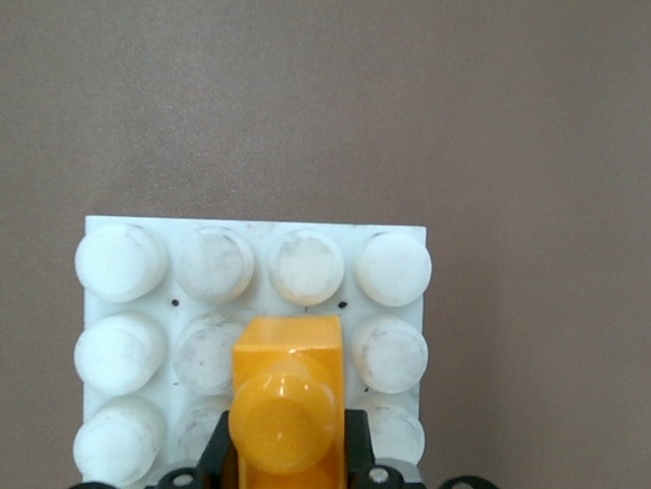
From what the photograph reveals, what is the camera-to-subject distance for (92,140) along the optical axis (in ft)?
0.594

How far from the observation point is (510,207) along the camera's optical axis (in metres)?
0.201

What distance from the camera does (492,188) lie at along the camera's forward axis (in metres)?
0.200

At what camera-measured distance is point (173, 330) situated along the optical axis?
0.596ft

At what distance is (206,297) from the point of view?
0.168 meters

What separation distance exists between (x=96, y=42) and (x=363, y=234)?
0.400ft

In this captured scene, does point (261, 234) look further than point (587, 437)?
No

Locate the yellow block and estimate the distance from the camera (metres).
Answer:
[286, 406], 0.123 metres

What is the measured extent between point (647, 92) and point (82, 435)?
259 millimetres

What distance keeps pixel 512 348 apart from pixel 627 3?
0.500ft

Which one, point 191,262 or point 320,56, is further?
point 320,56

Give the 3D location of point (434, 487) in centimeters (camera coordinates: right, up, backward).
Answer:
(4.5, -10.0, -19.9)

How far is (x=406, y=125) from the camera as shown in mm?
195

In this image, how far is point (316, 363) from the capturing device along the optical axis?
139mm

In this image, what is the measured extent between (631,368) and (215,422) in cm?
17.5

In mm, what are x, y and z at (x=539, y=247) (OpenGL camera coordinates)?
(88, -1, -203)

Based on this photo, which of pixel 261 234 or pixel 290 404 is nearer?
pixel 290 404

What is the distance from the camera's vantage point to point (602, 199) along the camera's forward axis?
0.205 m
